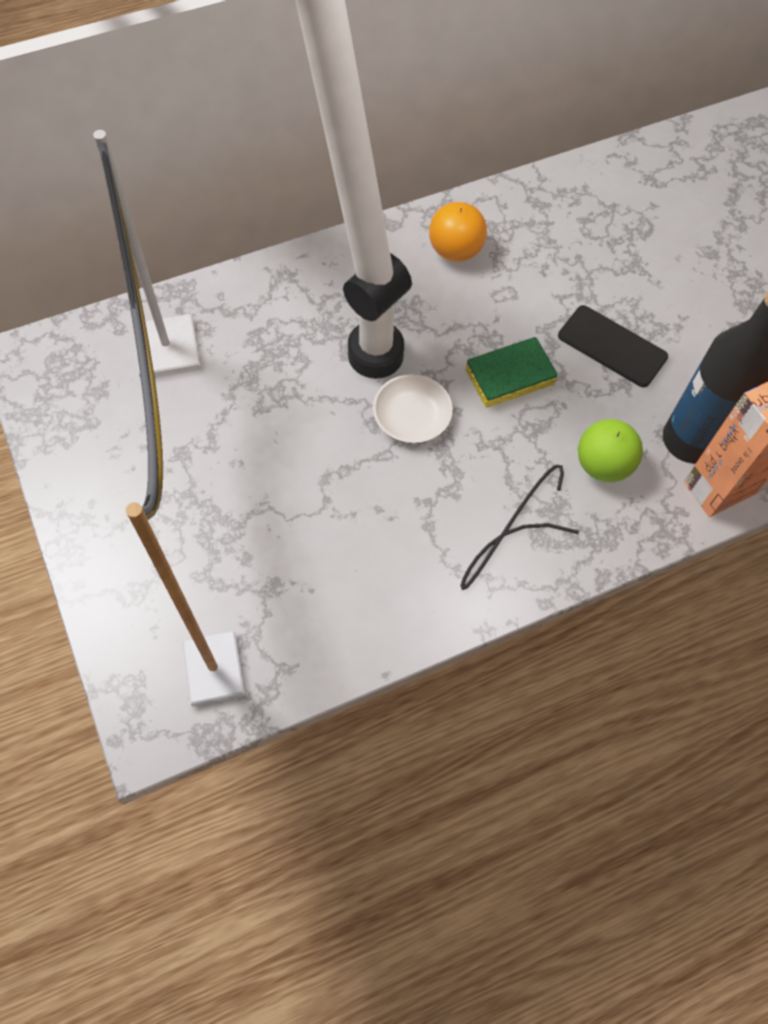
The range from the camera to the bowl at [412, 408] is 1.23 metres.
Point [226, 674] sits 1.06 metres from the camera.
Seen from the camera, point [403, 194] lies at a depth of 1.56 metres.
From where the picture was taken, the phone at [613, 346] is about 1.28 metres away.
